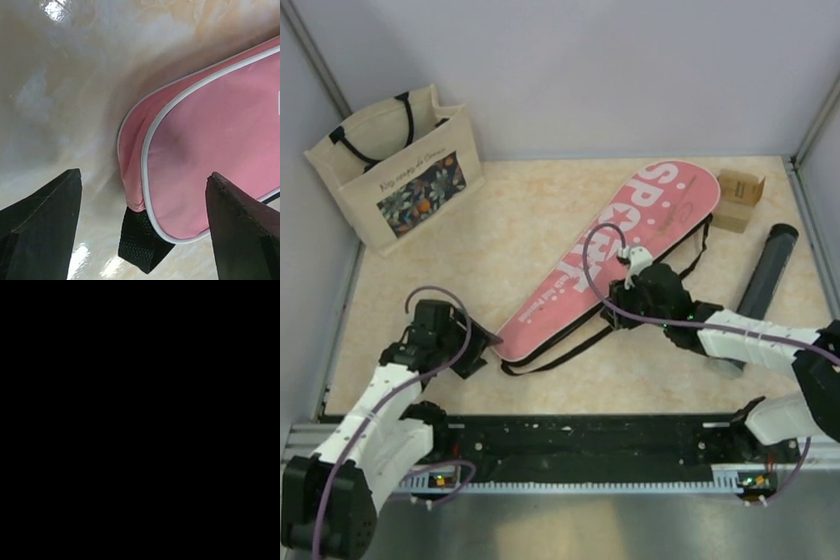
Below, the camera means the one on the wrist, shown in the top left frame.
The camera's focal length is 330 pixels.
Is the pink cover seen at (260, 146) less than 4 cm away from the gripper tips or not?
No
